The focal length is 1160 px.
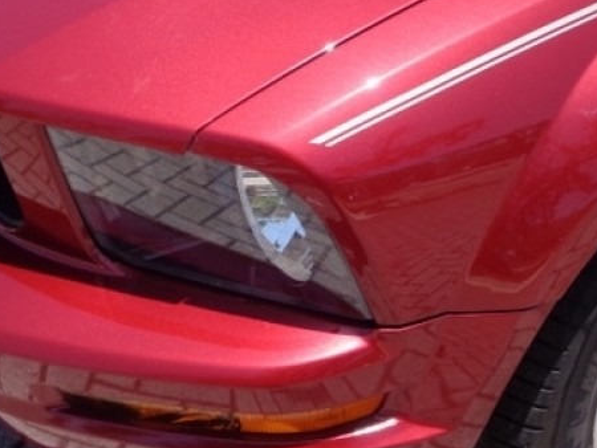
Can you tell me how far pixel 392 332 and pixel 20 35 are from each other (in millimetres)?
662

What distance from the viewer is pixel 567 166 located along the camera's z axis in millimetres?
1549

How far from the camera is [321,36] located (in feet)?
5.00

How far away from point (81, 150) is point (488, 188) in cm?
56

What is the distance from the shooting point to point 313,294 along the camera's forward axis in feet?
5.16

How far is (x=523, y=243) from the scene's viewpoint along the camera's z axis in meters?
1.56

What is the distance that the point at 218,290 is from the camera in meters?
1.62

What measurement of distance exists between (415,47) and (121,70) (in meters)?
0.39

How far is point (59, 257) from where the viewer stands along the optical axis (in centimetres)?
171

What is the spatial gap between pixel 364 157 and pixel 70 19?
1.58ft

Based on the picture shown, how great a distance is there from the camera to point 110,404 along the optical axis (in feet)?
5.54

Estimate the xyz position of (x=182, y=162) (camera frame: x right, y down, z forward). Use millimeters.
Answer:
(-155, -83, 1548)

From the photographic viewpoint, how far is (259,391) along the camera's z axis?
1556 mm

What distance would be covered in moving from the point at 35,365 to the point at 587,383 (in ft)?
2.69

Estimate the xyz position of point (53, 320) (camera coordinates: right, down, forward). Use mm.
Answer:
(-341, 133, 1634)

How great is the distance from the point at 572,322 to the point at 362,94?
50cm

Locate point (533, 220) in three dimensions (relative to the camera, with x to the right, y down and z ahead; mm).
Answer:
(317, -5, 1556)

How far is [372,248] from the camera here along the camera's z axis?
4.91 feet

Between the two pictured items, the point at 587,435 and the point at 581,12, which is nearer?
the point at 581,12

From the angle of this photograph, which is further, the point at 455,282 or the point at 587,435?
the point at 587,435
